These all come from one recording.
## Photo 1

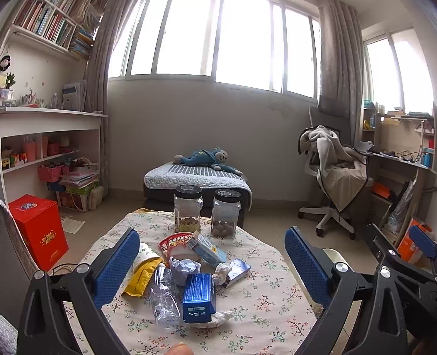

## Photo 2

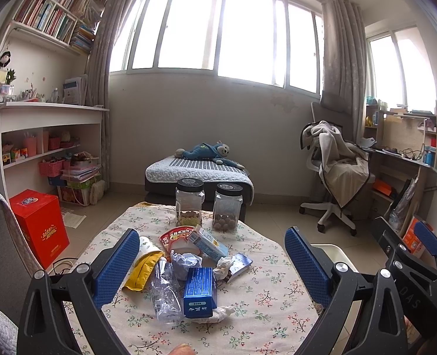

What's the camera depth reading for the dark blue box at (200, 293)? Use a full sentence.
The distance between the lens and the dark blue box at (200, 293) is 0.30 metres.
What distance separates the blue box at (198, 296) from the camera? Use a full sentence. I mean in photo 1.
As far as I can tell, the blue box at (198, 296) is 0.30 metres from the camera.
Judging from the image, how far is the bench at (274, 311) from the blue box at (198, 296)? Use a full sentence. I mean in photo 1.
The estimated distance from the blue box at (198, 296) to the bench at (274, 311) is 0.18 metres.
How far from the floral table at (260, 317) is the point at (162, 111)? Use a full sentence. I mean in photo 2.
The segment joining the point at (162, 111) and the floral table at (260, 317) has a length of 1.46 metres.
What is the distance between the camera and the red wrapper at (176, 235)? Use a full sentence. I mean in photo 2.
The distance from the camera to the red wrapper at (176, 235) comes out to 0.50 metres.
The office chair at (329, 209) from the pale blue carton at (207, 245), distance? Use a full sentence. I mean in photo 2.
The distance separating the office chair at (329, 209) and the pale blue carton at (207, 245) is roughly 1.26 metres.
